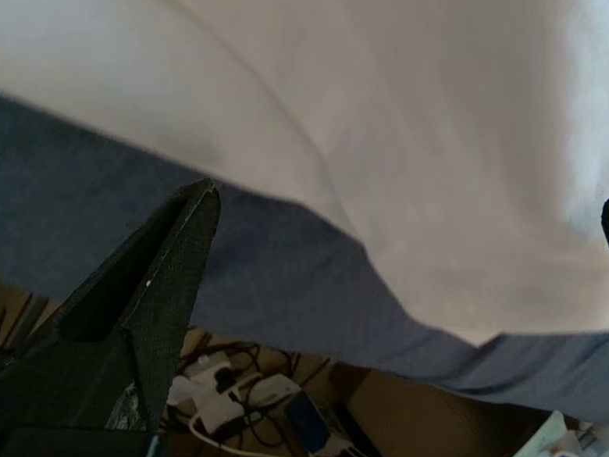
Depth to the spot at pixel x=168, y=176, please. [centimetres] 17.4
Which of these is closer to the viewer: the spot at pixel x=233, y=318 or the spot at pixel x=217, y=151? spot at pixel x=217, y=151
In this picture, how far from the camera is the spot at pixel x=207, y=105? [centimetres] 15.2
Tell me if the spot at pixel x=257, y=212 is beyond 30 cm from the camera. no
Along the viewing direction, how far away is the spot at pixel x=551, y=375? [centimetres] 47.1
Range to the spot at pixel x=233, y=133? [centimetres] 15.9
